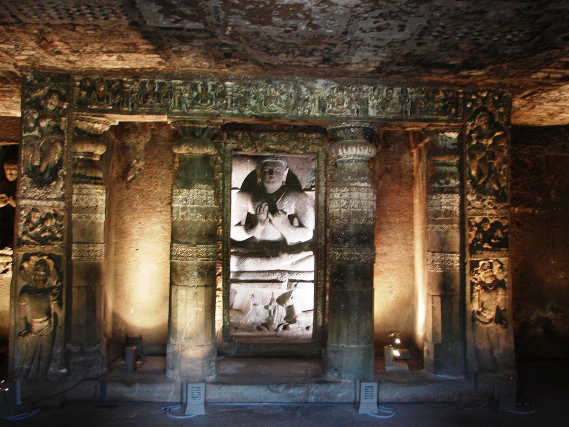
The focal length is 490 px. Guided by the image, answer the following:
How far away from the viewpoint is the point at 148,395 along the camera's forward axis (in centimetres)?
560

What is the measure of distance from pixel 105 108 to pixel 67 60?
0.65m

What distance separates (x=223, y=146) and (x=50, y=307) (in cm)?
306

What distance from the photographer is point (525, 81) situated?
567 centimetres

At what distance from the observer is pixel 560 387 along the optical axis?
629cm

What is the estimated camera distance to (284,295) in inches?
279

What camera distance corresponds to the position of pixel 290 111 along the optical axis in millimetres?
5703

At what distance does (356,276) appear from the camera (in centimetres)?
579

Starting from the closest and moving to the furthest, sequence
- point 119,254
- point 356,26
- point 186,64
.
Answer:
1. point 356,26
2. point 186,64
3. point 119,254

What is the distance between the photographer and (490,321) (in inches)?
230

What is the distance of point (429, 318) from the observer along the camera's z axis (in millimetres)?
6059

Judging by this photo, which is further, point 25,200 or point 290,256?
point 290,256

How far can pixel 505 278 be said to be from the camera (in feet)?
19.4

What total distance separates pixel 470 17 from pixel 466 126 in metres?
2.08

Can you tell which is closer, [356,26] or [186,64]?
[356,26]

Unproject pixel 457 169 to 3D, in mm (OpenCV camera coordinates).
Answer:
(2119, -538, 5988)

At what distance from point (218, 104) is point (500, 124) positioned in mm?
3407

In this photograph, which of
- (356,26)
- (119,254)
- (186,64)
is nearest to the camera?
(356,26)

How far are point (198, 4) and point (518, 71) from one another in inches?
140

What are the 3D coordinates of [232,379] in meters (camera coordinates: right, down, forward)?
(-0.62, 1.96, 5.79)

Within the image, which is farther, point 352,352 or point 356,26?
point 352,352

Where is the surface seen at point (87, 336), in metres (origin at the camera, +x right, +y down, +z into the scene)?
(-2.30, 1.44, 5.71)

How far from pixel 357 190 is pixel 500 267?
1986 mm
